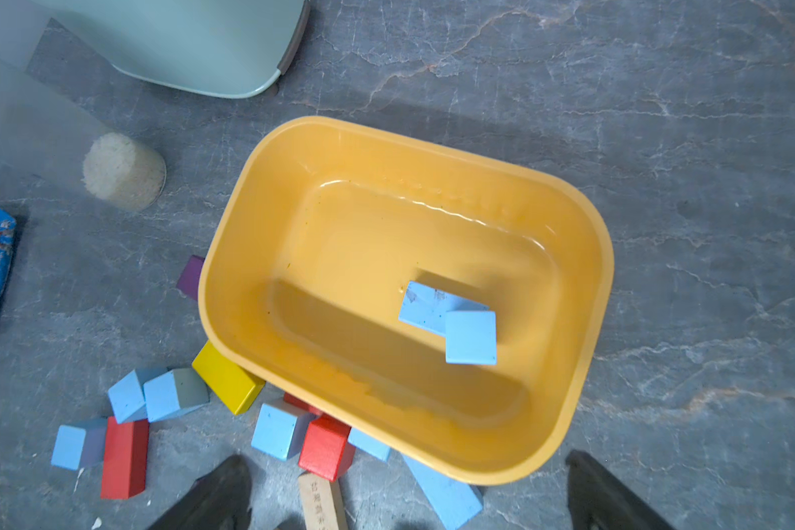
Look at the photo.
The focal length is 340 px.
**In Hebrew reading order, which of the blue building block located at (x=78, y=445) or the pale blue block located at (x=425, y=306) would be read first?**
the pale blue block

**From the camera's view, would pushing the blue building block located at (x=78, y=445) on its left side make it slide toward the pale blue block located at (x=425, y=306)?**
yes

